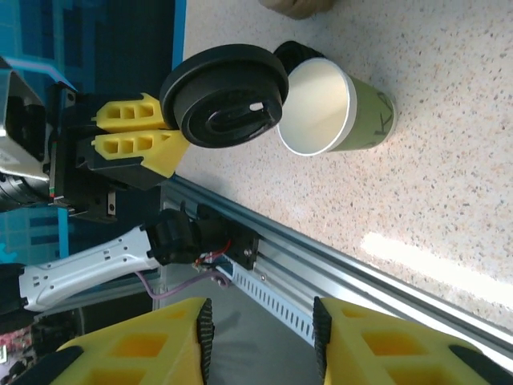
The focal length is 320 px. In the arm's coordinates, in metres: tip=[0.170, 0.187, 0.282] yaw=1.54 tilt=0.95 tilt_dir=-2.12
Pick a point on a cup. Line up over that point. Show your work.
Cup: at (333, 112)
Where the gripper would land: (508, 225)
Gap right in the picture ~ -0.160 m
Gap up in the picture ~ 0.119 m
Picture right, in the arm's axes = (cos(yaw), sin(yaw)) = (cos(1.54), sin(1.54)) = (0.031, 1.000)
Picture up, in the arm's axes = (-sin(yaw), cos(yaw)) = (-1.000, 0.031)
Move = gap right * picture right + gap up * picture up = -0.160 * (0.031, 1.000) + 0.119 * (-1.000, 0.031) = (-0.124, -0.156) m
Goal = tip + move = (0.170, 0.187) + (-0.124, -0.156) = (0.046, 0.031) m
Length of the move = sqrt((-0.124)**2 + (-0.156)**2) = 0.199 m
Lined up before moving (within 0.02 m)? 0.199 >= 0.02, so no
